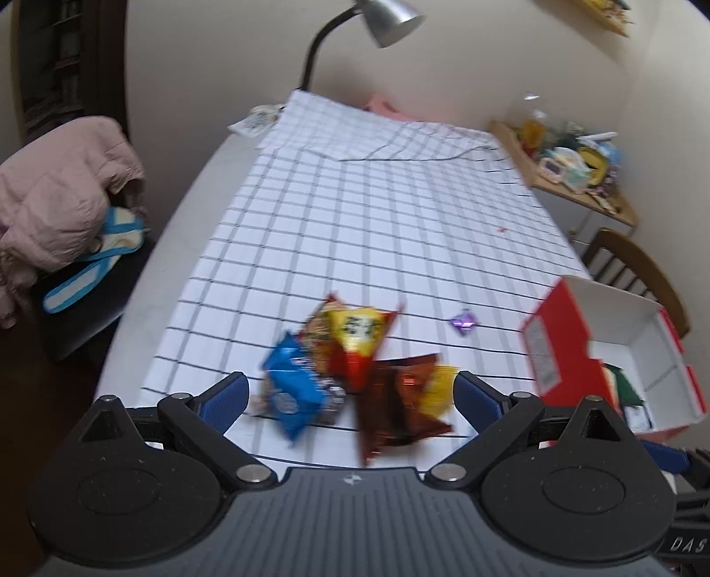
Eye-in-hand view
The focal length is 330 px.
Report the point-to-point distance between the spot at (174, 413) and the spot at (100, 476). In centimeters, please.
3.3 centimeters

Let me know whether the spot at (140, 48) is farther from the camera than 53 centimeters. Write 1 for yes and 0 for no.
1

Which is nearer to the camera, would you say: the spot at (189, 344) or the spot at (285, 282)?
the spot at (189, 344)

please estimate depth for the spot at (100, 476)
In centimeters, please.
4.7 centimeters

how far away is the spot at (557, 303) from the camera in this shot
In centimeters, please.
34.8 centimeters

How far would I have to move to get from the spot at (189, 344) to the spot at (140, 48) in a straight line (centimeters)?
105.5 centimeters

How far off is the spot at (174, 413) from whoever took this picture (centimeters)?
8.0 centimeters

